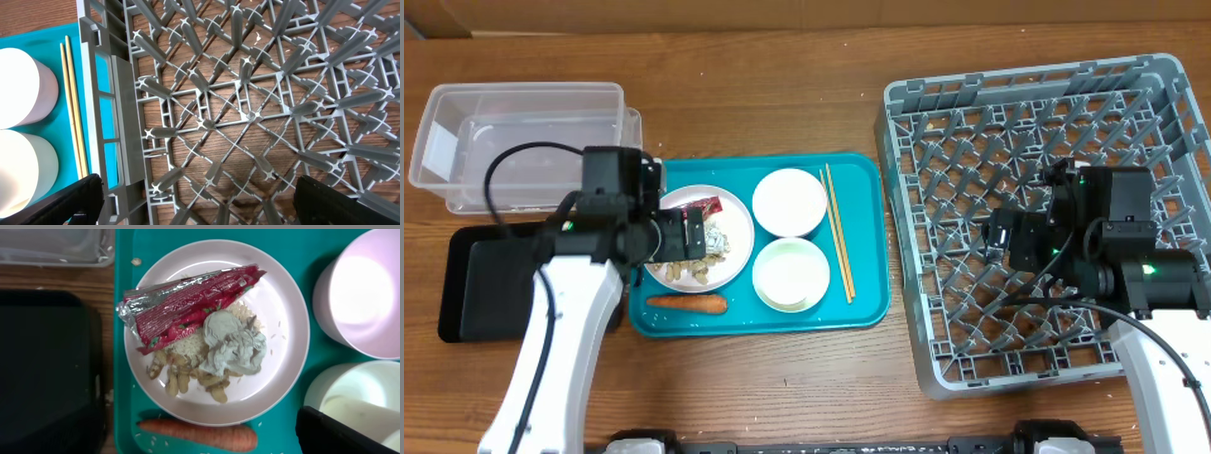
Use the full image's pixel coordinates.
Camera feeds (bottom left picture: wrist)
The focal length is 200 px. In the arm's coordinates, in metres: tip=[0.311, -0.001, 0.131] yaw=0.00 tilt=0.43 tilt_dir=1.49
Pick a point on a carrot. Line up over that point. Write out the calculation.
Carrot: at (200, 435)
Going straight down, the gripper lands at: (194, 371)
Error right in the picture ≈ 0.006 m
Error up in the picture ≈ -0.069 m
Picture right, in the arm's axes = (cos(yaw), sin(yaw)) = (cos(0.00), sin(0.00)) = (1.000, 0.000)
Picture up, in the arm's axes = (-sin(yaw), cos(yaw)) = (0.000, 1.000)
Move = error right * picture right + error up * picture up = 0.006 * (1.000, 0.000) + (-0.069) * (0.000, 1.000) = (0.006, -0.069) m
Goal = tip + move = (0.311, -0.001) + (0.006, -0.069) = (0.317, -0.070) m
Distance to move = sqrt(0.006^2 + (-0.069)^2) = 0.069 m
Lined up already (within 0.02 m)? 0.069 >= 0.02, so no
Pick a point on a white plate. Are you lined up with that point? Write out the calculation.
White plate: at (282, 323)
Going straight down, the gripper lands at: (194, 371)
Error right in the picture ≈ 0.094 m
Error up in the picture ≈ 0.051 m
Picture right, in the arm's axes = (cos(yaw), sin(yaw)) = (cos(0.00), sin(0.00)) = (1.000, 0.000)
Picture up, in the arm's axes = (-sin(yaw), cos(yaw)) = (0.000, 1.000)
Move = error right * picture right + error up * picture up = 0.094 * (1.000, 0.000) + 0.051 * (0.000, 1.000) = (0.094, 0.051) m
Goal = tip + move = (0.311, -0.001) + (0.094, 0.051) = (0.405, 0.050) m
Distance to move = sqrt(0.094^2 + 0.051^2) = 0.107 m
Lined up (within 0.02 m)? 0.107 >= 0.02, so no
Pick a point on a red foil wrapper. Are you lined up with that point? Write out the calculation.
Red foil wrapper: at (187, 303)
Going straight down, the gripper lands at: (194, 371)
Error right in the picture ≈ -0.009 m
Error up in the picture ≈ 0.064 m
Picture right, in the arm's axes = (cos(yaw), sin(yaw)) = (cos(0.00), sin(0.00)) = (1.000, 0.000)
Picture up, in the arm's axes = (-sin(yaw), cos(yaw)) = (0.000, 1.000)
Move = error right * picture right + error up * picture up = -0.009 * (1.000, 0.000) + 0.064 * (0.000, 1.000) = (-0.009, 0.064) m
Goal = tip + move = (0.311, -0.001) + (-0.009, 0.064) = (0.302, 0.063) m
Distance to move = sqrt((-0.009)^2 + 0.064^2) = 0.065 m
Lined up (within 0.02 m)? 0.065 >= 0.02, so no
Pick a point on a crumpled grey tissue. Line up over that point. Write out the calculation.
Crumpled grey tissue: at (234, 348)
Going straight down, the gripper lands at: (194, 371)
Error right in the picture ≈ 0.030 m
Error up in the picture ≈ 0.027 m
Picture right, in the arm's axes = (cos(yaw), sin(yaw)) = (cos(0.00), sin(0.00)) = (1.000, 0.000)
Picture up, in the arm's axes = (-sin(yaw), cos(yaw)) = (0.000, 1.000)
Move = error right * picture right + error up * picture up = 0.030 * (1.000, 0.000) + 0.027 * (0.000, 1.000) = (0.030, 0.027) m
Goal = tip + move = (0.311, -0.001) + (0.030, 0.027) = (0.341, 0.026) m
Distance to move = sqrt(0.030^2 + 0.027^2) = 0.040 m
Lined up already (within 0.02 m)? 0.040 >= 0.02, so no
